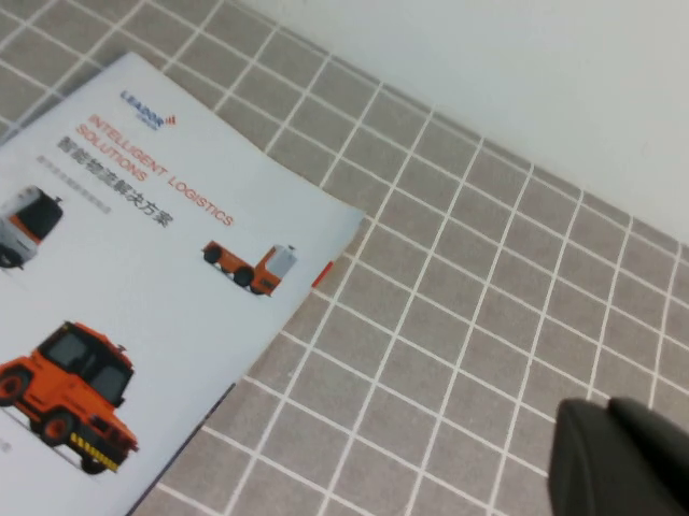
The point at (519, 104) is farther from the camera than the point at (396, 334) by 7 cm.
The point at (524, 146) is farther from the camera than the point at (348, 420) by 14 cm.
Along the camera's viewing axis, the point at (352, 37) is 53 cm out.
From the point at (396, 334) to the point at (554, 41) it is 23 cm.
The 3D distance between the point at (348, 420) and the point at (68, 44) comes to 33 cm.
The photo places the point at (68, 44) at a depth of 47 cm.
